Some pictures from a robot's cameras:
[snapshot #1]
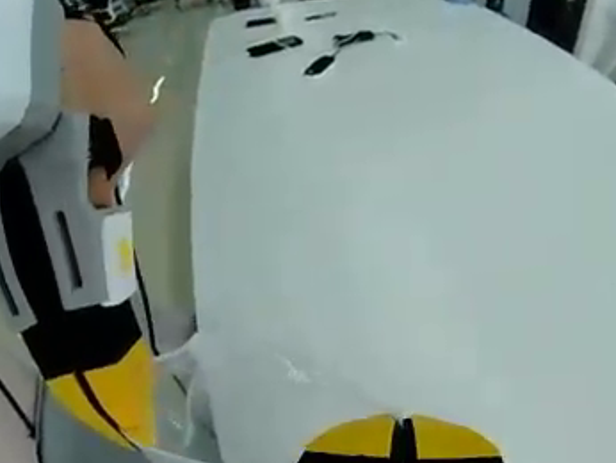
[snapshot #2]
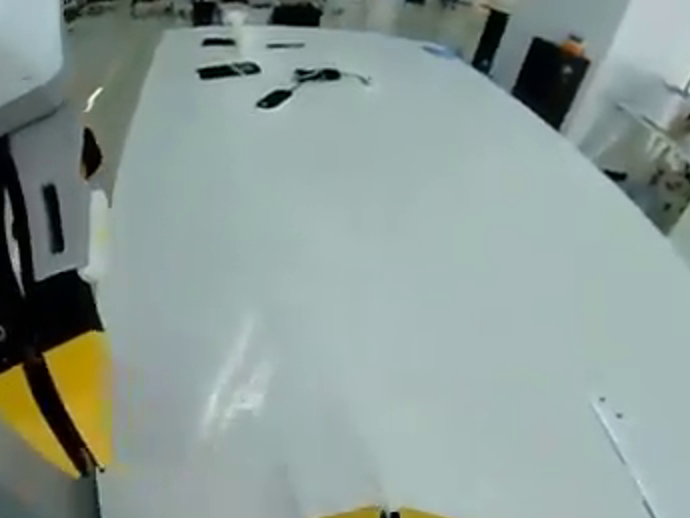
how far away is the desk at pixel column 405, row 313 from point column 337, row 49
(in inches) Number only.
44.7
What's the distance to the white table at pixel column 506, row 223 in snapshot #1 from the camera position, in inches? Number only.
19.3
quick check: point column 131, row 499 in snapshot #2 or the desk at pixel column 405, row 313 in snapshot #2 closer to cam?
point column 131, row 499 in snapshot #2
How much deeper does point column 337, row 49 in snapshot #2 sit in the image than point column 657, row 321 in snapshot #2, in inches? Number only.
28.3
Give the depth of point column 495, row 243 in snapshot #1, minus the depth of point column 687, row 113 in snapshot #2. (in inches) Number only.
-52.2
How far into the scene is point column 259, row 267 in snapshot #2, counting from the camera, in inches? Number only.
20.9
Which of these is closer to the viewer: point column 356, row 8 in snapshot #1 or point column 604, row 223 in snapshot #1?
point column 604, row 223 in snapshot #1
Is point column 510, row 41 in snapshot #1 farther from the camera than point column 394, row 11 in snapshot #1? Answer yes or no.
no
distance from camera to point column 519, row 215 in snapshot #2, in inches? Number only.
29.2
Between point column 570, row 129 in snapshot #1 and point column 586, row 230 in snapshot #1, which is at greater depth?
point column 570, row 129 in snapshot #1
